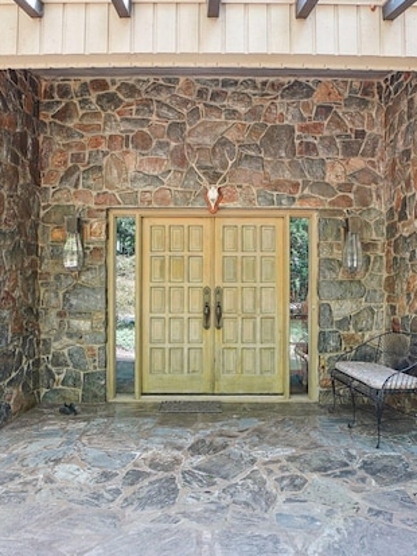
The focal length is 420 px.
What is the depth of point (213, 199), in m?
4.152
